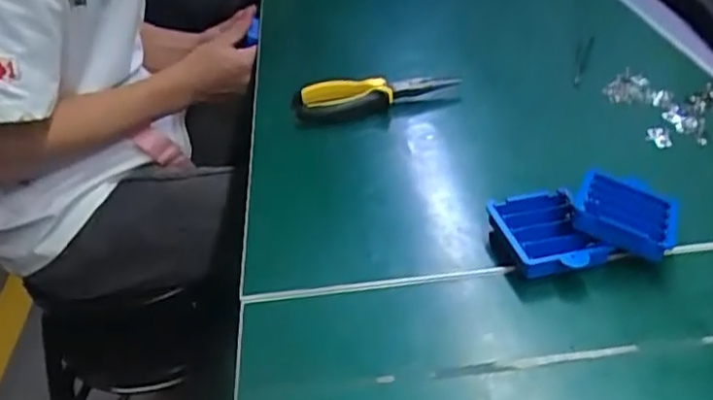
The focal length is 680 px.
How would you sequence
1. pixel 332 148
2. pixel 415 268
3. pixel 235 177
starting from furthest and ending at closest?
1. pixel 235 177
2. pixel 332 148
3. pixel 415 268

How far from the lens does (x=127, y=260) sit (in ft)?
2.60

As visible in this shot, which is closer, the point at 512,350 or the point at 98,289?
the point at 512,350

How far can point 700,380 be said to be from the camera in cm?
37.0

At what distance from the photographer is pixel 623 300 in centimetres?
42.1

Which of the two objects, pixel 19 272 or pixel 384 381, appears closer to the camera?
pixel 384 381

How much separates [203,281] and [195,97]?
0.22m

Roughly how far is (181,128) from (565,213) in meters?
0.58

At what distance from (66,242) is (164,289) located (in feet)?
0.42

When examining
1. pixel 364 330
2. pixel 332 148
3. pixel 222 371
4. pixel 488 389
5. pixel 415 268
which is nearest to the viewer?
pixel 488 389

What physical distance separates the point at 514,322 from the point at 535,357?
2.7 centimetres

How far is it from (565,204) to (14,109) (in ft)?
1.64

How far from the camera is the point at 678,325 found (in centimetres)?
40.3

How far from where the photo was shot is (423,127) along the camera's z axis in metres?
0.62

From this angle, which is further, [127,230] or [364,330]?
[127,230]

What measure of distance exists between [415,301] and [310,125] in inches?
10.34

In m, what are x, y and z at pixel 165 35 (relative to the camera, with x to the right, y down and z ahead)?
(-0.274, -0.236, 0.970)

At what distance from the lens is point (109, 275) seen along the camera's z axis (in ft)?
2.64

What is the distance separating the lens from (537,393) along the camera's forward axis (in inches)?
14.49

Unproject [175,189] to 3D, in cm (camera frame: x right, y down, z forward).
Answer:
(-21.4, -1.2, 79.8)

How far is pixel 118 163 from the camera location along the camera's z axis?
0.82 meters

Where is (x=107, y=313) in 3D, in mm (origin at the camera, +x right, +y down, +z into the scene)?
(-331, 150, 899)

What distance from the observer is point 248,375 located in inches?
15.30
